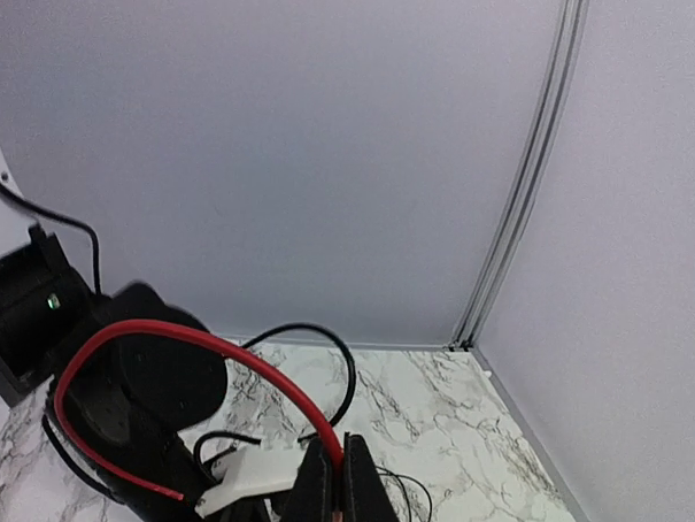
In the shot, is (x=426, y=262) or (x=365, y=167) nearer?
(x=365, y=167)

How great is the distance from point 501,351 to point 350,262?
28.6 cm

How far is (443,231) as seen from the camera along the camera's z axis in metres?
0.592

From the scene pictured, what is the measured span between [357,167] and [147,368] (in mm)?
423

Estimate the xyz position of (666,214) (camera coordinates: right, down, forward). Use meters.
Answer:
(0.352, -0.048, 0.336)

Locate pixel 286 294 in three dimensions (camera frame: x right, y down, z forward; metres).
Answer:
(-0.090, 0.051, 0.584)

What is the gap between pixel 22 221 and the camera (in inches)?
6.67

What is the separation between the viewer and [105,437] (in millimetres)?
149

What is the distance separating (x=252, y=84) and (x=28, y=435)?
0.474 meters

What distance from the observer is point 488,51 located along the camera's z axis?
0.476 meters

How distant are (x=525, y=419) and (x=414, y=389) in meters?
0.176

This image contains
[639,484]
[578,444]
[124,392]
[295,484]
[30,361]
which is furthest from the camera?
[578,444]

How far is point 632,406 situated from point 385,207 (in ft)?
1.363

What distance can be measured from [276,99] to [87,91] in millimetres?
249

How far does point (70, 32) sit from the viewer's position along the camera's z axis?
0.352 m

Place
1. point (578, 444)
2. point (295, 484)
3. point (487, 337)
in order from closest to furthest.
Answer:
point (295, 484)
point (578, 444)
point (487, 337)

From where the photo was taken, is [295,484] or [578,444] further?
[578,444]

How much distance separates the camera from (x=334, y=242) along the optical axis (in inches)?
22.14

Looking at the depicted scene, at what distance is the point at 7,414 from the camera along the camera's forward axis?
289 mm

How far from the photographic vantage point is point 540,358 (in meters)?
0.514

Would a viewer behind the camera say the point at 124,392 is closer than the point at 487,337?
Yes

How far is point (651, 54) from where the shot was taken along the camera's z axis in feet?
1.112

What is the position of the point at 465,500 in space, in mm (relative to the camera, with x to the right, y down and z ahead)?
(129, 257, 360)
